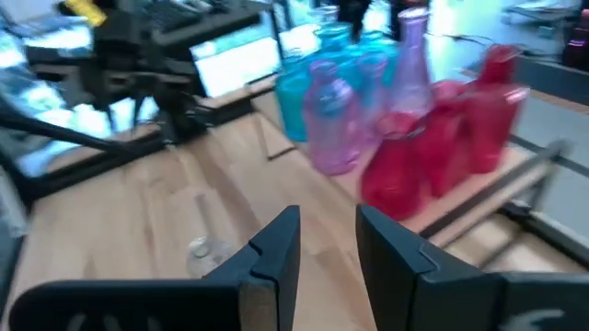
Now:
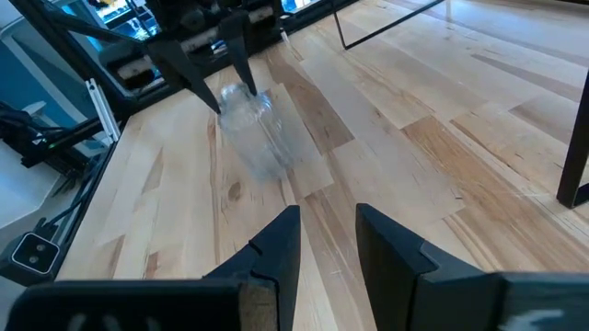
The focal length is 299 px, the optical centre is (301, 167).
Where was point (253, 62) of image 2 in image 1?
[183, 154]
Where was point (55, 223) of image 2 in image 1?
out of view
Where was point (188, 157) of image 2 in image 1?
[126, 264]
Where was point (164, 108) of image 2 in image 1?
[85, 193]
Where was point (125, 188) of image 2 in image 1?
hidden
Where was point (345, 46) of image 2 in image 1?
[268, 156]
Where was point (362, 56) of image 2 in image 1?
[282, 172]
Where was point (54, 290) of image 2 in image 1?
on the gripper
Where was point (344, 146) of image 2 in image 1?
hidden
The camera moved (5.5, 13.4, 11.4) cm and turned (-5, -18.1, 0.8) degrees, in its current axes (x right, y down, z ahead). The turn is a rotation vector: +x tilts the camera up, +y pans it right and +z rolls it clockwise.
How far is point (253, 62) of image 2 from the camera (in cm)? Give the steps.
In image 1: (183, 154)
Lens distortion: small
Corrected for the turn = (183, 154) rotated by (5, 18.1, -0.8) degrees = (282, 130)
Disparity in y = 130 - 62 = 68 px
Pixels from centre = 130 - 167 = -37 px
Depth = (focal length * move down - pixels from centre * move ahead) / disparity = (299 * 13.4 - (-37) * 11.4) / 68 = (4006.6 - (-421.8)) / 68 = 4428.4 / 68 = 65.1 cm
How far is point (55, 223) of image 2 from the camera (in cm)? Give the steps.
In image 1: out of view, so can't triangulate
Depth by eye: about 41.8 cm
